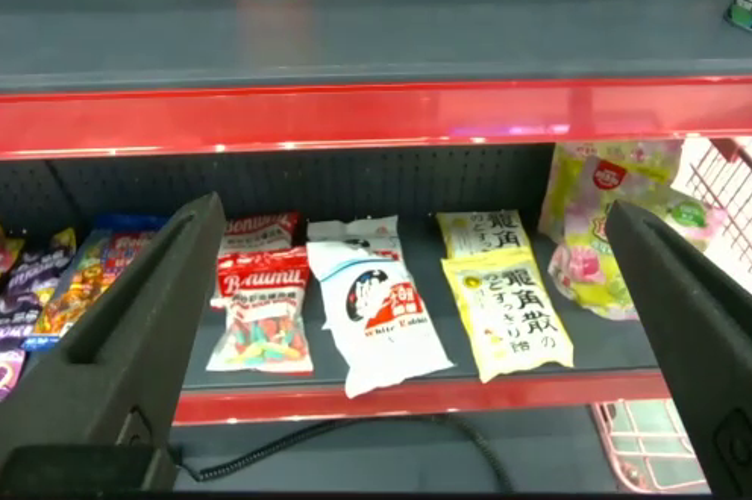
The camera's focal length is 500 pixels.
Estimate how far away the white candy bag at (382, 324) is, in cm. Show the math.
Actual size: about 17.0 cm
Edges: (360, 248), (400, 383)
Size in pixels = sqrt((400 - 360)^2 + (383 - 248)^2) = 141 px
Depth = focal length * actual size / size in pixels = 500 * 17.0 / 141 = 60.3 cm
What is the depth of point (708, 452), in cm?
9.1
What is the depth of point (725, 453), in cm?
8.7
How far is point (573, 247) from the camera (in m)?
0.63
